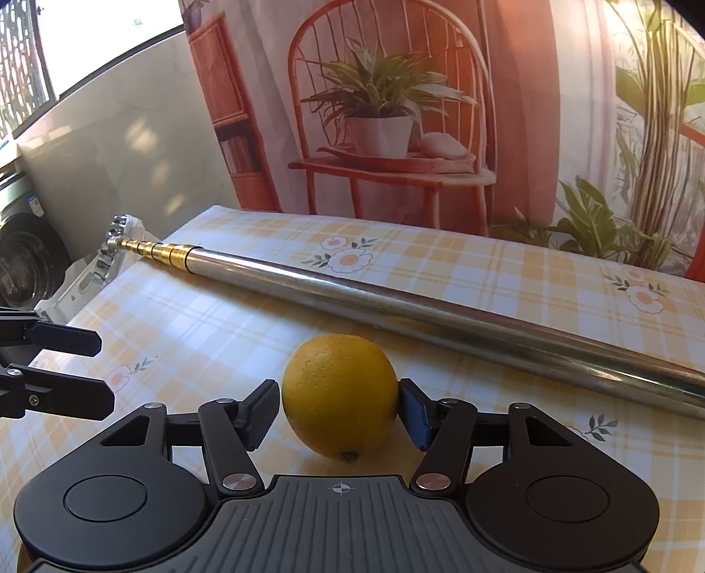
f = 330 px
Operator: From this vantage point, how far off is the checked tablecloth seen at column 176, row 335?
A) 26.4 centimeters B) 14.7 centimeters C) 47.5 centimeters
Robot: A
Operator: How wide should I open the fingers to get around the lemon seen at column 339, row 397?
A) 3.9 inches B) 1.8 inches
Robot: B
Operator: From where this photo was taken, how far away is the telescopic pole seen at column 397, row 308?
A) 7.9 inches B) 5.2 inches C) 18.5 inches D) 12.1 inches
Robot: A
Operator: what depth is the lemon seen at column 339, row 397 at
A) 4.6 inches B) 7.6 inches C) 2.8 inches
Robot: A
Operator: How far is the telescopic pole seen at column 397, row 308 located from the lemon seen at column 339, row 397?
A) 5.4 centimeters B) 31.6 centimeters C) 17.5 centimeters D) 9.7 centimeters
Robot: D
